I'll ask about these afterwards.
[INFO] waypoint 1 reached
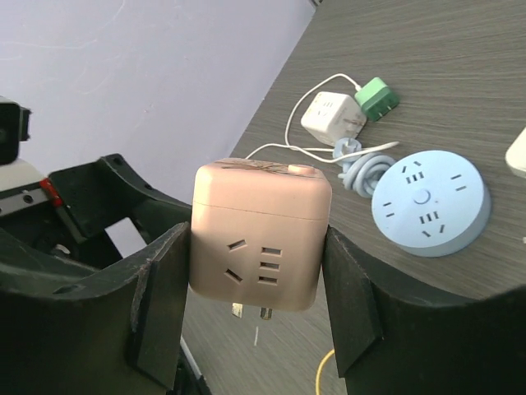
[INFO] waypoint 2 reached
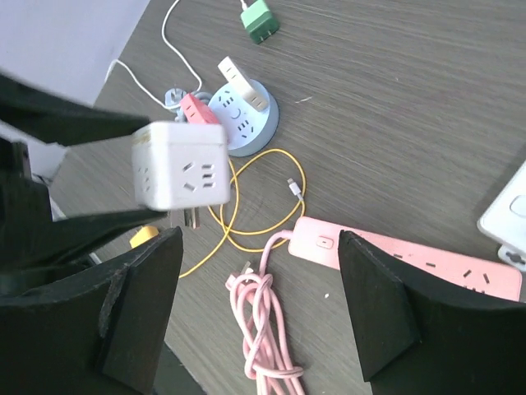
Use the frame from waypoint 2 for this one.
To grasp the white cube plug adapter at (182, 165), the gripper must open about 6.7 cm.
